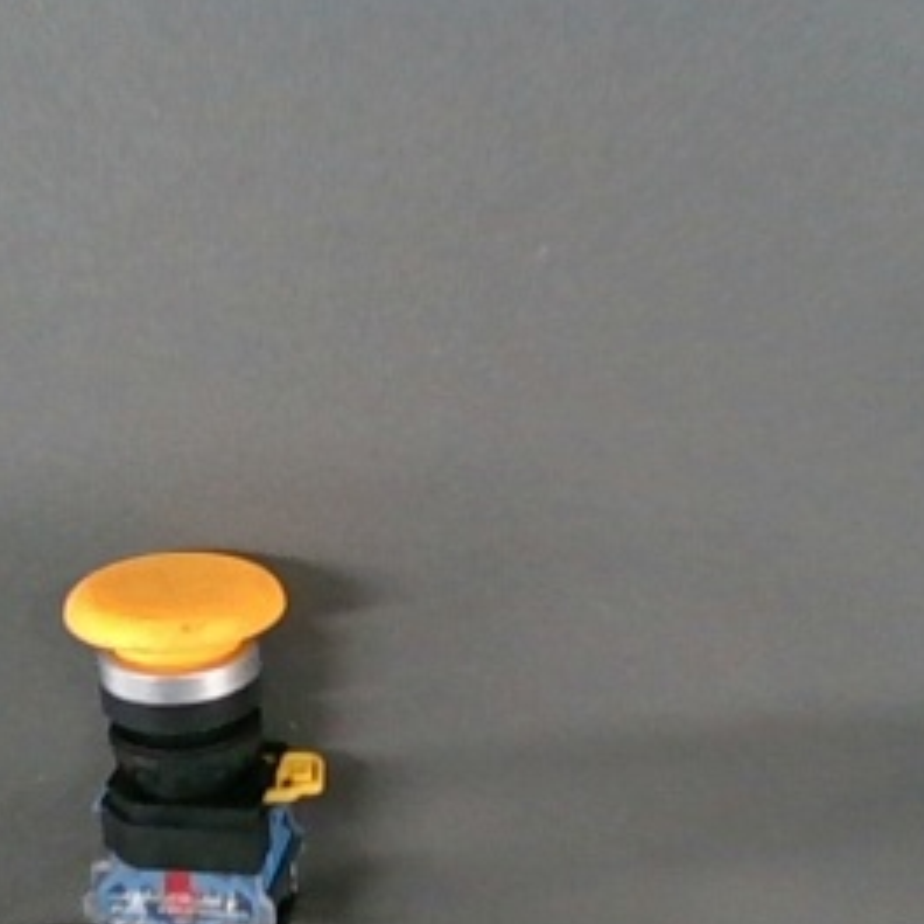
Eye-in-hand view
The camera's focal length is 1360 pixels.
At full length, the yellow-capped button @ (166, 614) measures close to 3.9 centimetres.
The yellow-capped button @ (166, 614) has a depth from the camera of 24.1 centimetres.
